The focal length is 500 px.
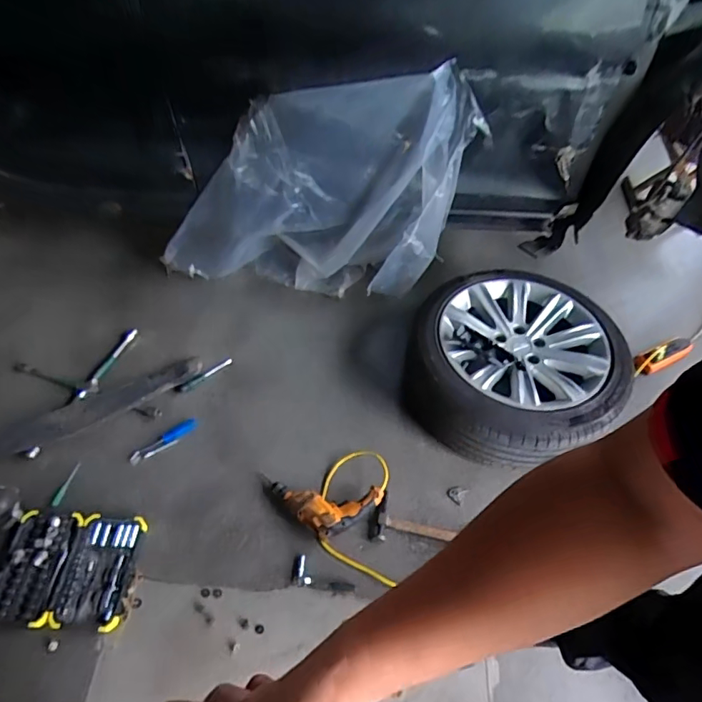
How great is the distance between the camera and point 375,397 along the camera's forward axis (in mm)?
1668

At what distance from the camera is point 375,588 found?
1.211 meters

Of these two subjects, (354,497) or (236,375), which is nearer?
(354,497)

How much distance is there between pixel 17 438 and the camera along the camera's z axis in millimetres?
1386

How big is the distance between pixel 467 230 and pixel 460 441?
67.8cm

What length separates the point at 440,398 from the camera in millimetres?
1321

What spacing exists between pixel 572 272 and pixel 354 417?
3.284 ft

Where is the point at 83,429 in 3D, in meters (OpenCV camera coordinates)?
(-0.766, 0.227, 1.438)

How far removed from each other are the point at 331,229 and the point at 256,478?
2.606 ft

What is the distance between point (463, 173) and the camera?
1372 mm

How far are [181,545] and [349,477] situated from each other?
0.460 m

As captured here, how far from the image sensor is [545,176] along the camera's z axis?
1.409m

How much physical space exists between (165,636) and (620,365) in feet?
4.391

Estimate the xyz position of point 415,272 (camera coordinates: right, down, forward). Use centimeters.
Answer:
(21.1, -25.8, 163.5)

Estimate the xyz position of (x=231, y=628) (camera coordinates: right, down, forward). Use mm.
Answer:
(-275, 639, 1156)

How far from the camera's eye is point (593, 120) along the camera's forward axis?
1.267m

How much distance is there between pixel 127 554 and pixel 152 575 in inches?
3.46

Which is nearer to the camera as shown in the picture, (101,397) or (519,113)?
(519,113)

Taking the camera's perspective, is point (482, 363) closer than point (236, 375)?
Yes

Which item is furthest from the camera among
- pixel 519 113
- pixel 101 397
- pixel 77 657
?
pixel 101 397

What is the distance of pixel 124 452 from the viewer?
4.865 ft

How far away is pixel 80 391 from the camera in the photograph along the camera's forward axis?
153.4 cm

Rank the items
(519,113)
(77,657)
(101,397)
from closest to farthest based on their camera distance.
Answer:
(77,657)
(519,113)
(101,397)
